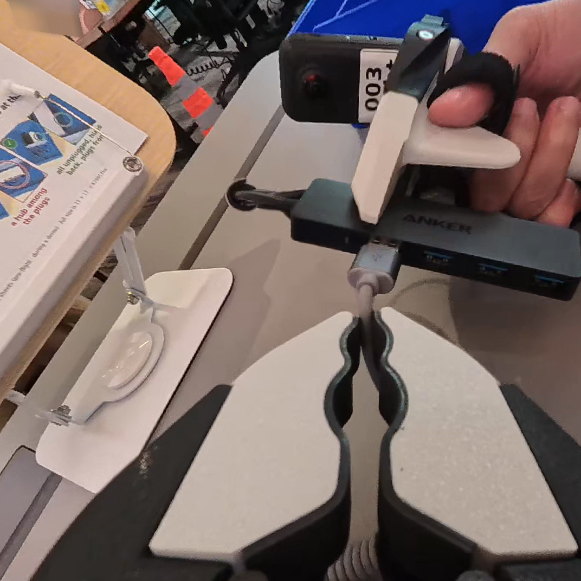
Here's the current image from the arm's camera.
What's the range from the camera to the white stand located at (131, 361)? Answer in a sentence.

Seen from the camera, the white stand located at (131, 361) lies at a depth of 0.440 m.

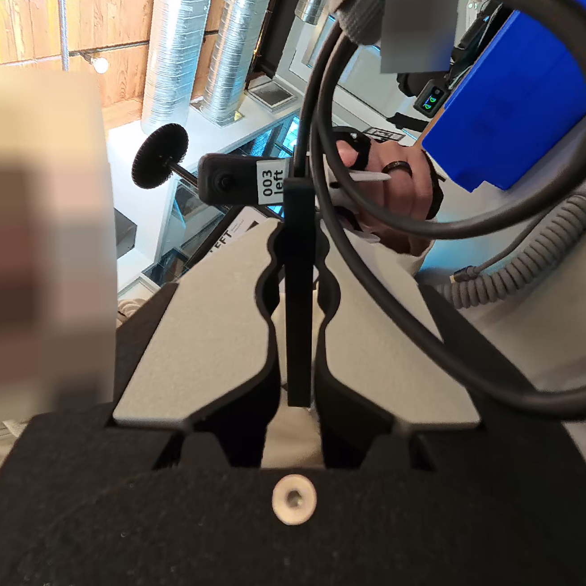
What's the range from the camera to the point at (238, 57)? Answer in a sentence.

Seen from the camera, the point at (238, 57) lies at a depth of 3.391 m.

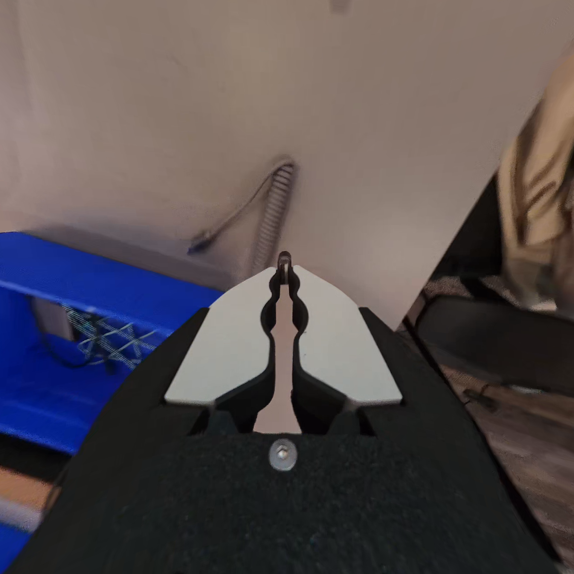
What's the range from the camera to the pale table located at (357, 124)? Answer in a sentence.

Seen from the camera, the pale table located at (357, 124) lies at a depth of 0.199 m.

